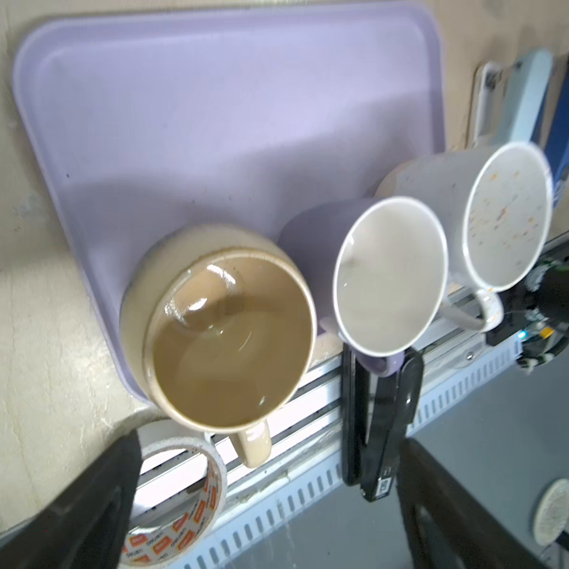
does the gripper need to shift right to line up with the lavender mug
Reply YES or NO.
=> YES
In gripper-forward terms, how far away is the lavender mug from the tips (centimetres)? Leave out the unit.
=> 14.4
